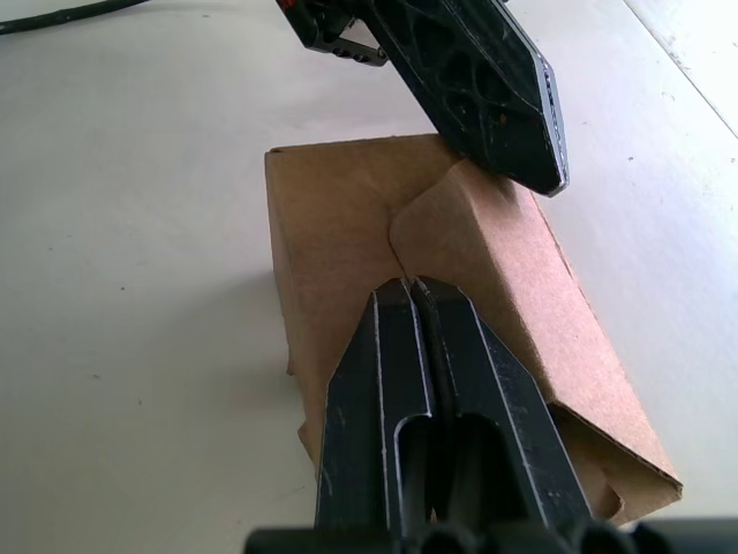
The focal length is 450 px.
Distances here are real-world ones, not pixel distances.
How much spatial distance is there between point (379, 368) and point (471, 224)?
0.047m

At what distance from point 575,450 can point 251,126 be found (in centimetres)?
16.9

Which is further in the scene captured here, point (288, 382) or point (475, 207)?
point (288, 382)

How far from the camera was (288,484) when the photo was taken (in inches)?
5.34

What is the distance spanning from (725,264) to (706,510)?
0.106 m

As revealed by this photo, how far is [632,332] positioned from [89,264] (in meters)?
0.205

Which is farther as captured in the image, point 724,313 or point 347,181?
point 724,313

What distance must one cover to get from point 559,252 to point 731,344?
0.412ft

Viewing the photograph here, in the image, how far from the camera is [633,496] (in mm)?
86

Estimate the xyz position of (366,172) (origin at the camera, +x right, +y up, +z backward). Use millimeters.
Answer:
(0, 27, -119)

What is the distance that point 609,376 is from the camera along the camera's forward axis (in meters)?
0.093

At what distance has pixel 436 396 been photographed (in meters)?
0.066

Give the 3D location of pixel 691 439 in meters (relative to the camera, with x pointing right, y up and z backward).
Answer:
(0.118, -0.059, -0.162)

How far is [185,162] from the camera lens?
0.181 m

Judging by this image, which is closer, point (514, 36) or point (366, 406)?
point (366, 406)

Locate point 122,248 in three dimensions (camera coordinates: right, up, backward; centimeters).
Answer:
(-8.7, 1.0, -16.2)

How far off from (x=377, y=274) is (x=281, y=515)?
0.080 m

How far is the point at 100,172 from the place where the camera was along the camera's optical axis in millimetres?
173

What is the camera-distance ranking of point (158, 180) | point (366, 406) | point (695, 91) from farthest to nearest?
1. point (695, 91)
2. point (158, 180)
3. point (366, 406)

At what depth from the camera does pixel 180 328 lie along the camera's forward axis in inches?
5.99

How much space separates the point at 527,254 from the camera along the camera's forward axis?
103 millimetres

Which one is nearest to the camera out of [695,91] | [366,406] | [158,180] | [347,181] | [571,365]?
[366,406]

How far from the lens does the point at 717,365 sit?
0.177 m
